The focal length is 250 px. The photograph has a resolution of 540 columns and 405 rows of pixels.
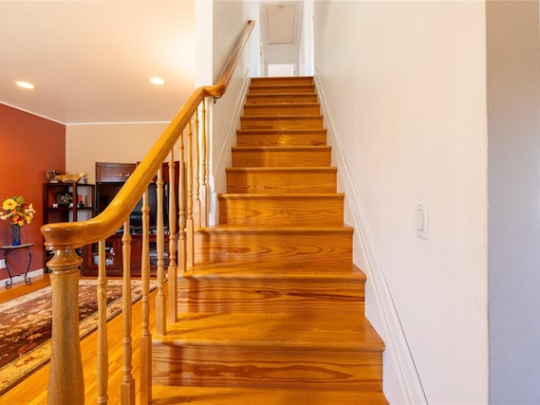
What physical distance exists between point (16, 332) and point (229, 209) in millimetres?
2210

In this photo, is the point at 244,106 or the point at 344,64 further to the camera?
the point at 244,106

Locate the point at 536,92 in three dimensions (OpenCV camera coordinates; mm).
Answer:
(540, -223, 485)

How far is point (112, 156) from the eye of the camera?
4.46 m

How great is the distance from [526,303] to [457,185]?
0.27m

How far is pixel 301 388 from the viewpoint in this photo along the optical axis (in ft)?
3.12

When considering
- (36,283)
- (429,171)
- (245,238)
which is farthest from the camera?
(36,283)

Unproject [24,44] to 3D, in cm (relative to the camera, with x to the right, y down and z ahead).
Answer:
(-225, -146, 233)

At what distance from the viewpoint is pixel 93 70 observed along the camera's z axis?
2.82 m

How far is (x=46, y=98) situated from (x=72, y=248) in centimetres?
419

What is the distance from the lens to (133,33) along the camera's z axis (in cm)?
223

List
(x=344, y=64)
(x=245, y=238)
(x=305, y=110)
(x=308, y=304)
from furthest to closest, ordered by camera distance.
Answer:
(x=305, y=110), (x=344, y=64), (x=245, y=238), (x=308, y=304)

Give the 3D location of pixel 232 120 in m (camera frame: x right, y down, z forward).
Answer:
(-0.32, -0.71, 2.14)

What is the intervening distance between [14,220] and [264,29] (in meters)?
5.00

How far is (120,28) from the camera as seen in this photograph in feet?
7.11

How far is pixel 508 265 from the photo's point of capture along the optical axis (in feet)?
1.59

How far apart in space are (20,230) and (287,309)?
4.48 meters

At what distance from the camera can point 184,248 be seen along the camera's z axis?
1221mm

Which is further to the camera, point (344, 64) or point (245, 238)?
point (344, 64)

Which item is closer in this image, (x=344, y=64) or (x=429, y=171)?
(x=429, y=171)

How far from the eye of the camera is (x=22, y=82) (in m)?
3.02

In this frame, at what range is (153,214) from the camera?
3933mm

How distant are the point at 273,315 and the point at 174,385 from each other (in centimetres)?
47
